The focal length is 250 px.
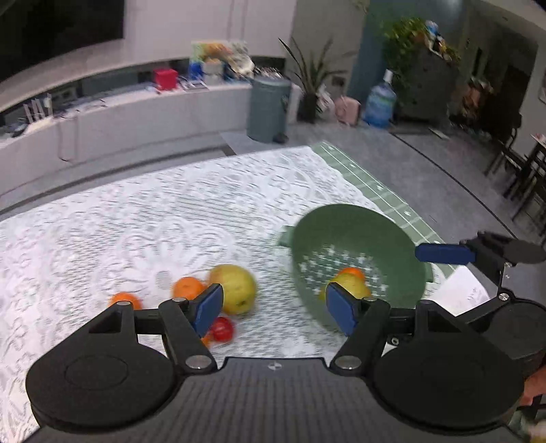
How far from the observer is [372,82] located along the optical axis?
7.259 feet

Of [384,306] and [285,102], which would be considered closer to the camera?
[384,306]

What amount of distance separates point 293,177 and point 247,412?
53.8 centimetres

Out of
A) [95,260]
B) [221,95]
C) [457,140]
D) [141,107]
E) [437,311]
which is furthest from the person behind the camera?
[457,140]

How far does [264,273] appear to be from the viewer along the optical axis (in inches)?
14.51

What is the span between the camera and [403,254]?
35.1cm

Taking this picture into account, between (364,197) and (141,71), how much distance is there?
161.6cm

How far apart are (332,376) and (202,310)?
0.07m

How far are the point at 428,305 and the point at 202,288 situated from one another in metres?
0.27

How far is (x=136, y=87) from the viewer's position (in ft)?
4.31

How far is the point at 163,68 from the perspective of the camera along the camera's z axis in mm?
1339

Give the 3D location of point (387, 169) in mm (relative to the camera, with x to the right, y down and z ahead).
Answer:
(772, -398, 1586)

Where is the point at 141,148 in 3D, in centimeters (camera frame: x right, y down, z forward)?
(-82.3, -49.2, 137.5)

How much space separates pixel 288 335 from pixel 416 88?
290.9 cm

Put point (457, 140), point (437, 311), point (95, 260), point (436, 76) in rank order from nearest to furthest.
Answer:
point (437, 311)
point (95, 260)
point (436, 76)
point (457, 140)

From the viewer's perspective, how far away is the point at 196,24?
1.20m

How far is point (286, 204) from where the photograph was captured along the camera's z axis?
488mm

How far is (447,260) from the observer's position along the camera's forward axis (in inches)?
7.16

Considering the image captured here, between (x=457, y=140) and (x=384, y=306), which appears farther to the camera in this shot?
(x=457, y=140)

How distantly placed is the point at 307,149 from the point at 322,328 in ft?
1.62

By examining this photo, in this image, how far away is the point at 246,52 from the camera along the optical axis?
1471mm

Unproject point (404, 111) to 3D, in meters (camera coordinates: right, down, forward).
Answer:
(1.412, -1.264, 2.298)

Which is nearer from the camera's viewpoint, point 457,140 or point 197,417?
point 197,417
